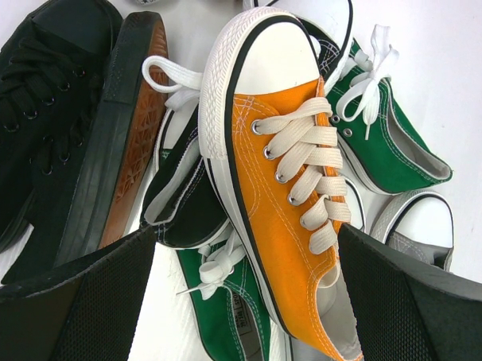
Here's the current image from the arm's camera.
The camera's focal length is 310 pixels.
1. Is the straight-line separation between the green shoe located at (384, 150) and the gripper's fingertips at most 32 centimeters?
Yes
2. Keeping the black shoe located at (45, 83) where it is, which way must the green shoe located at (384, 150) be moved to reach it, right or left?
Left
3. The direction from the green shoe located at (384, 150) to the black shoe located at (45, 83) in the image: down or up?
Up
